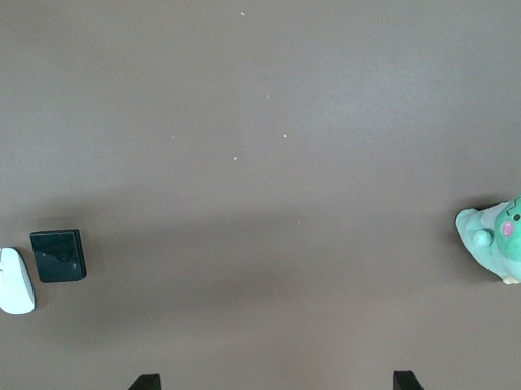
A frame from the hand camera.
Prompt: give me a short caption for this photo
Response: a few small items on a plain surface

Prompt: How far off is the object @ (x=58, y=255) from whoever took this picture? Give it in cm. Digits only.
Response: 61.4

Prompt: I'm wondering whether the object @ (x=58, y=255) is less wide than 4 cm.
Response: No.

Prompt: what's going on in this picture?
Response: a plain greyish-brown surface seen from above, with a white computer mouse and a dark square object on the left, a mint green figure with a pink cheek on the right, and two dark gripper tips at the bottom.

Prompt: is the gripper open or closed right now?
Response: it's open

